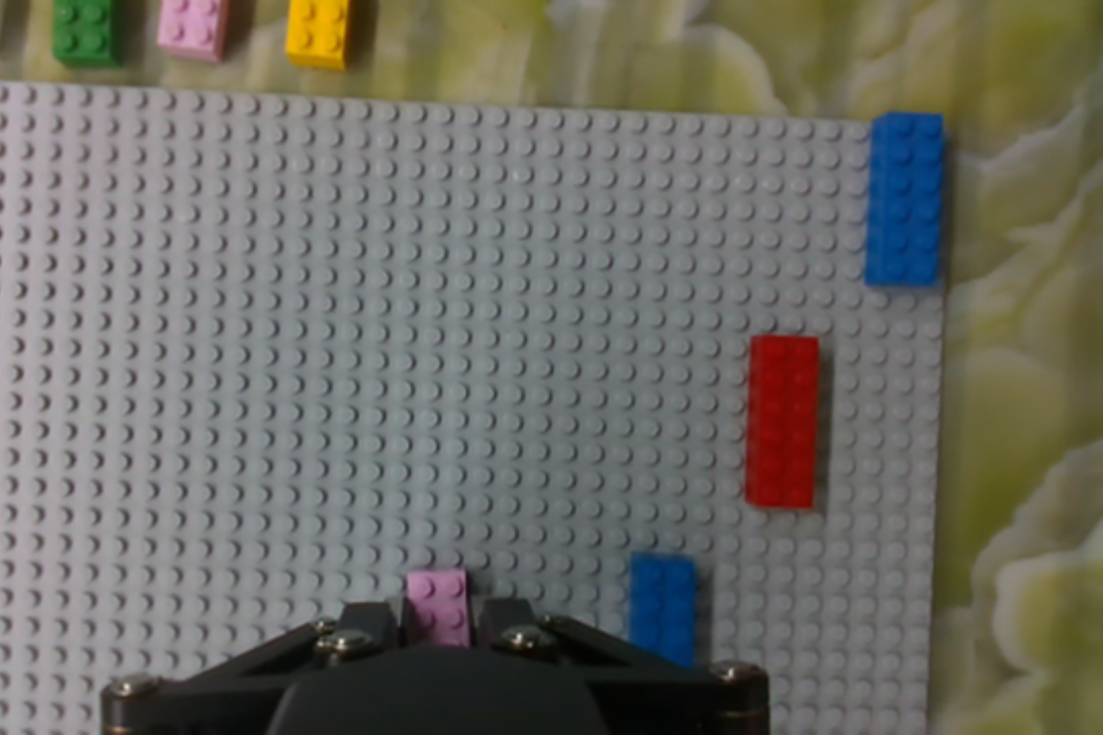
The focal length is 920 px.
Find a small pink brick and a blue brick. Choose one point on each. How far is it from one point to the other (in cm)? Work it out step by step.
Small pink brick: pixel (438, 589), depth ≈ 25.0 cm
Blue brick: pixel (905, 201), depth ≈ 25.8 cm
Difference in the image plane ≈ 16.8 cm
Depth difference = 25.8 − 25.0 = 0.8 cm
Distance = √(difference in the image plane² + depth difference²) = √(16.8² + 0.8²) = 16.8 cm
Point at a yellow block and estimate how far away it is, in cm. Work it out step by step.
Location: (315, 33)
Edge pixels: (289, 34), (348, 34)
Span in pixels = 348 − 289 = 59 px
Actual span ≈ 1.6 cm
Depth = focal length × actual span ÷ span in pixels = 920 × 1.6 ÷ 59 = 24.9 cm
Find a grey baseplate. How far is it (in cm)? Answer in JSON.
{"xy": [260, 350], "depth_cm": 26.1}
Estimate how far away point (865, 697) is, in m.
0.261
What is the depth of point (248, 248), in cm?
26.1
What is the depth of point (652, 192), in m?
0.264
